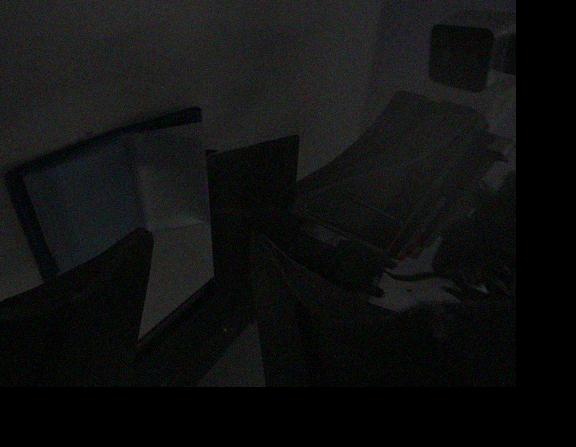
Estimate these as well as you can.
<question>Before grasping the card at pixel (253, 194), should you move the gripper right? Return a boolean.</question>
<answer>true</answer>
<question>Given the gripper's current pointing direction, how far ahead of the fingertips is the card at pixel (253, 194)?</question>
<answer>about 1.6 inches</answer>
